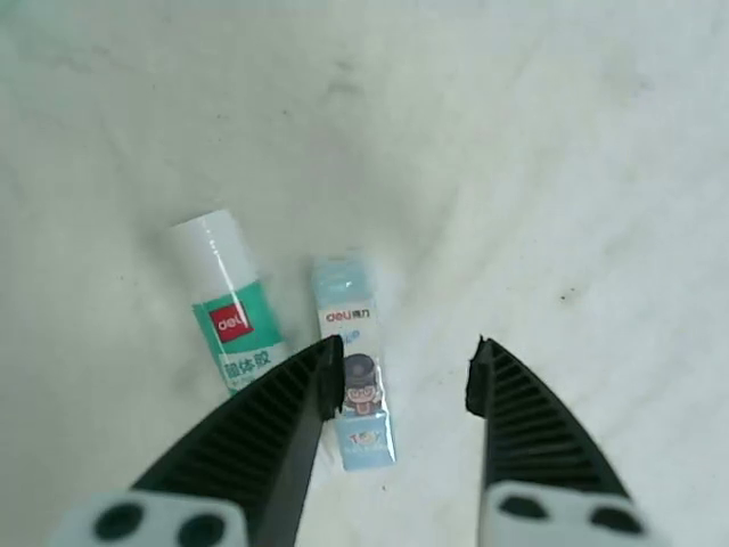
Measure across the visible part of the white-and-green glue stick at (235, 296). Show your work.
Physical size ≈ 2.0 cm
Endpoints: (194, 312), (263, 286)
Size in the image = √((263 - 194)² + (312 - 286)²) = 74 px
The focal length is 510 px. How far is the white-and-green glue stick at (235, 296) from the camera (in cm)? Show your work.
Depth = focal length · physical size / size in the image = 510 · 2.0 / 74 = 13.8 cm
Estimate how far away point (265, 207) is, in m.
0.150
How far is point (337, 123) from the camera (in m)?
0.148
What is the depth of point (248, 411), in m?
0.101
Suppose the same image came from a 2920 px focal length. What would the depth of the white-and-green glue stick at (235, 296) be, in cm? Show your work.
Depth = focal length · physical size / size in the image = 2920 · 2.0 / 74 = 78.9 cm
